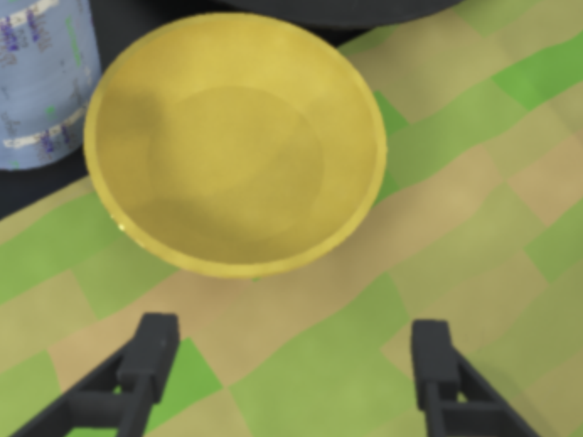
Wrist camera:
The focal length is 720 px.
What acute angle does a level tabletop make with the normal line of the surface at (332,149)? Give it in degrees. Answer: 59°.
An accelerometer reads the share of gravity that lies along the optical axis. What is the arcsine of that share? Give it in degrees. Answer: 66°.
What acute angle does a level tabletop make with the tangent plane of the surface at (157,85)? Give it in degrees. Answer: 39°.
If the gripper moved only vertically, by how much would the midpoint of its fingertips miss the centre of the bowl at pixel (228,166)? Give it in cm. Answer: 7 cm.
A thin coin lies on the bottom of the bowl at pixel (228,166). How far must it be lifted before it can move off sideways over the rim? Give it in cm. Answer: 2 cm.
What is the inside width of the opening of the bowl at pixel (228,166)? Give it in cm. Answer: 9 cm.
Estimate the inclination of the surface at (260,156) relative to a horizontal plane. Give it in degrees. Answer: 0°.
